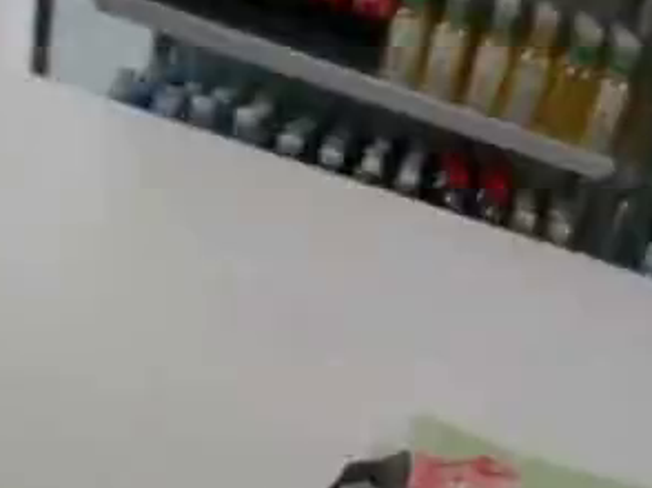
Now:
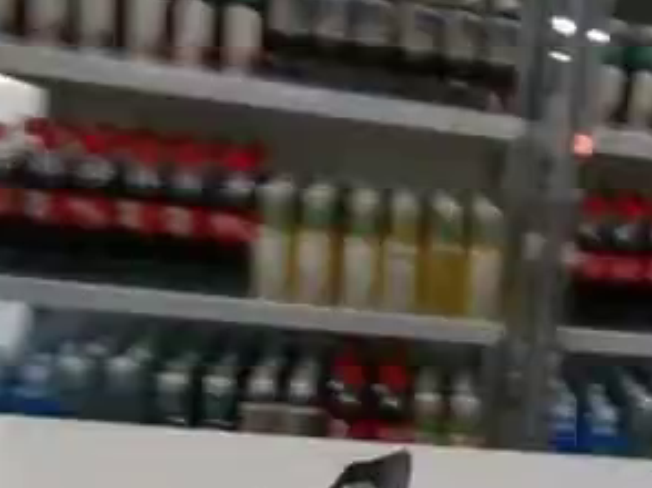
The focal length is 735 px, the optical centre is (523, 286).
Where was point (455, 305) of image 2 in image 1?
[573, 130]
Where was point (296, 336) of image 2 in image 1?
[410, 125]
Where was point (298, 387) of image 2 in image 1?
[404, 177]
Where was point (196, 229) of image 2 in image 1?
out of view
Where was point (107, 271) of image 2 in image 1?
[246, 18]
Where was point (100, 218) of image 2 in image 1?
out of view
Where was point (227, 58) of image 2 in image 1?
out of view
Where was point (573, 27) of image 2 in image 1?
out of view
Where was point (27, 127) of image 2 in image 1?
out of view
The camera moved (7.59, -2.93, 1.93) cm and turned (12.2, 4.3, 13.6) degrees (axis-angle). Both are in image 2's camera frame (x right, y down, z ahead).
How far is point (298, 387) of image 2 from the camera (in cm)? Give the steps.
Same point in image 1: (404, 177)
Lens distortion: small
With the camera's turn undone = (404, 177) rotated by (-12.2, -4.3, -13.6) degrees = (344, 370)
Shift in x = 344 − 298 = 46 px
Pixels from centre = 344 − 523 = -179 px
Depth = (focal length × move right − pixels from centre × move ahead) / shift = (735 × 7.59 − (-179) × 1.93) / 46 = (5578.65 − (-345.47)) / 46 = 5924.12 / 46 = 128.8 cm
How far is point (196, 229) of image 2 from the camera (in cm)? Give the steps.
Same point in image 1: out of view, so can't triangulate
Depth ≈ 120.4 cm
